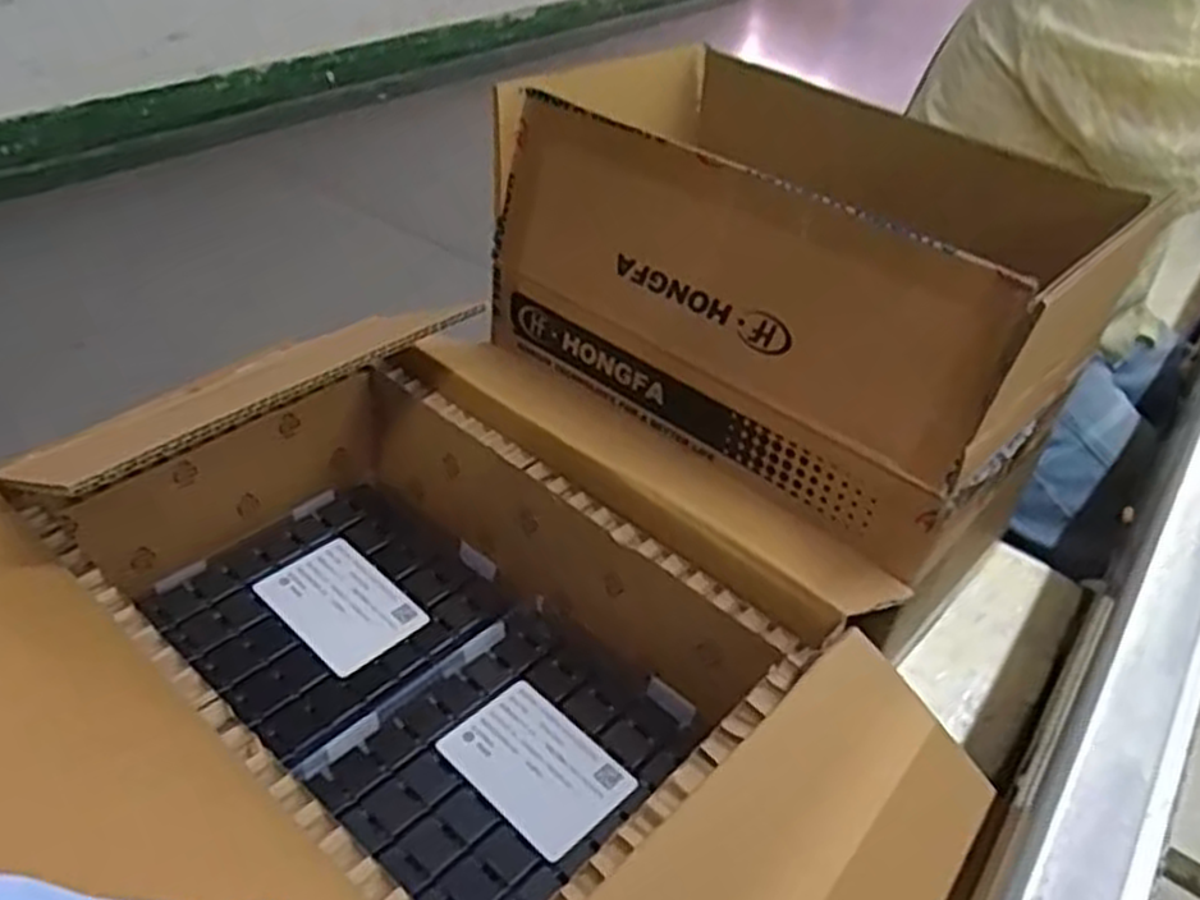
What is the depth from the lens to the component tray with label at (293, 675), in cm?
63.1
